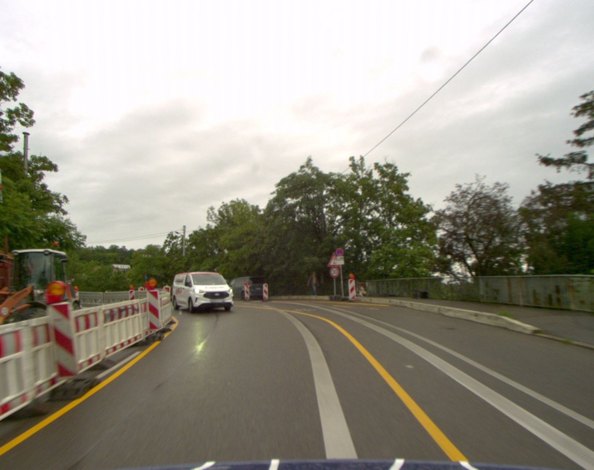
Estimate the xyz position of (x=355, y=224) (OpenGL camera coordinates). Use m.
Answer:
(3.97, 0.64, -26.13)

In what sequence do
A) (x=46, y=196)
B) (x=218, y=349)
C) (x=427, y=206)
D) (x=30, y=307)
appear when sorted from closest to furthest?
(x=218, y=349), (x=30, y=307), (x=46, y=196), (x=427, y=206)

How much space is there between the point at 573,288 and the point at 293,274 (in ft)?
76.3

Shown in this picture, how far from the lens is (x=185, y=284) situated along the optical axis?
1797 centimetres

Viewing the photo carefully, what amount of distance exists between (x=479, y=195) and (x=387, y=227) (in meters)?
13.0

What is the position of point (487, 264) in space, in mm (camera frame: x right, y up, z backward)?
(6977, -1138, -14015)

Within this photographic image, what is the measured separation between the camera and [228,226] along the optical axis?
4864cm

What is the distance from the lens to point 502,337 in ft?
27.5

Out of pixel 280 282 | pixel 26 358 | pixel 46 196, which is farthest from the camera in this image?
pixel 280 282

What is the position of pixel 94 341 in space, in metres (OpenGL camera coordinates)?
(-3.54, -1.85, -6.07)

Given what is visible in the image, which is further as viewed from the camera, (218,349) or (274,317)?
(274,317)

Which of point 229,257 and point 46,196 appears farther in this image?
point 229,257

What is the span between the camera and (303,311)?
16.0 metres

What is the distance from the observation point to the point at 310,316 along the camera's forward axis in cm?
1387

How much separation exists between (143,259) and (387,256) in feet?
104

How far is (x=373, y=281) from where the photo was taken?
25.2 m

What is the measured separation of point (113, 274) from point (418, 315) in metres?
69.8

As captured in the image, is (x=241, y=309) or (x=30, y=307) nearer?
(x=30, y=307)

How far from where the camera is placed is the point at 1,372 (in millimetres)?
3690

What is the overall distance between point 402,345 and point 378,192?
19.7m

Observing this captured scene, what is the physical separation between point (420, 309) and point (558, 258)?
4.93 m

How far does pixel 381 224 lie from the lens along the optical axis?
26.3 metres

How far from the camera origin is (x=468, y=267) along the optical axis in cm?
1649
